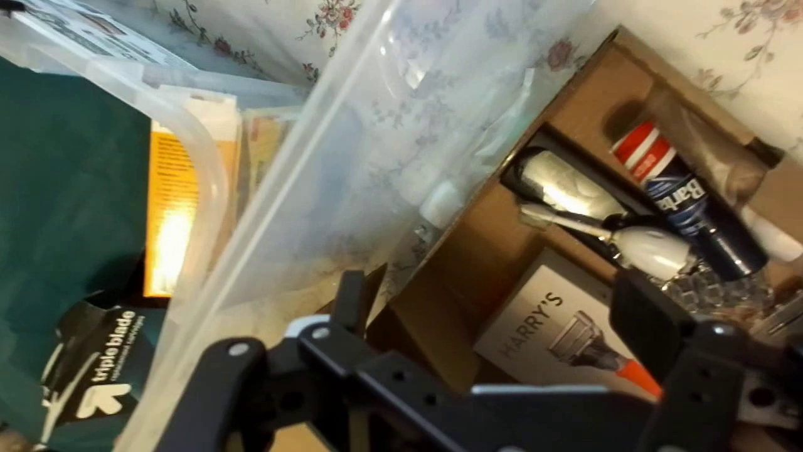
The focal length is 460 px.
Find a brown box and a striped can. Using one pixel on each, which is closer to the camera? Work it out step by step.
Brown box: at (428, 325), depth ~ 39.0 cm
Striped can: at (701, 215), depth ~ 31.3 cm
Compare the depths: 31.3 < 39.0
Closer to the camera: striped can
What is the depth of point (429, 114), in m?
0.412
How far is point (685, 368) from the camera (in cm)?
9.3
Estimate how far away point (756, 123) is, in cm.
33.3
